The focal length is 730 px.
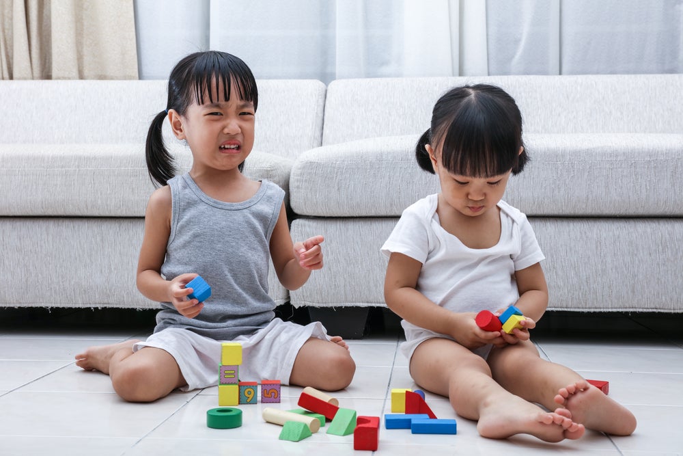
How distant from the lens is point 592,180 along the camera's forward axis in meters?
1.57

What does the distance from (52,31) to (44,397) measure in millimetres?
1764

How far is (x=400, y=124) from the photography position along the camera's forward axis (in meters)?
2.20

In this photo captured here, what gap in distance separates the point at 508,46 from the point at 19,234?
169cm

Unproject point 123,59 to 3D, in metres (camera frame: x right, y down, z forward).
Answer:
(-0.77, -0.60, 2.59)

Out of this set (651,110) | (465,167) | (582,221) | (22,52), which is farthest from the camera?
(22,52)

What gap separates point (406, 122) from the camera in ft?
7.22

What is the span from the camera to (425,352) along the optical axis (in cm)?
120

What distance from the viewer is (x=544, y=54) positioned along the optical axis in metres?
2.50

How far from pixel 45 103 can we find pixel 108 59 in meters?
0.35

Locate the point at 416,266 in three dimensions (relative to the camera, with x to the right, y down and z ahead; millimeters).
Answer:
(130, 67, 1277)

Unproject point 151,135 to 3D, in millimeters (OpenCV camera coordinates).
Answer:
(-371, -180, 1436)

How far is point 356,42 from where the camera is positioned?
2.53m

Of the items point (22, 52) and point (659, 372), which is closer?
point (659, 372)

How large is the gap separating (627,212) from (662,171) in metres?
0.11

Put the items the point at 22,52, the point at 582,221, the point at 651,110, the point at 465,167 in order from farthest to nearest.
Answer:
the point at 22,52 → the point at 651,110 → the point at 582,221 → the point at 465,167

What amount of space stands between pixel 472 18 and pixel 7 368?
1820mm

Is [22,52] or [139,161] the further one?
[22,52]

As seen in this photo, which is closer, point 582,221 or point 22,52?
point 582,221

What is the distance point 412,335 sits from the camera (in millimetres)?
1289

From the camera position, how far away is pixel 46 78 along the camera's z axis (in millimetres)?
2623

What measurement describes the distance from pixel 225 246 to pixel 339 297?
41 centimetres

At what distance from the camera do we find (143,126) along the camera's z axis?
88.9 inches
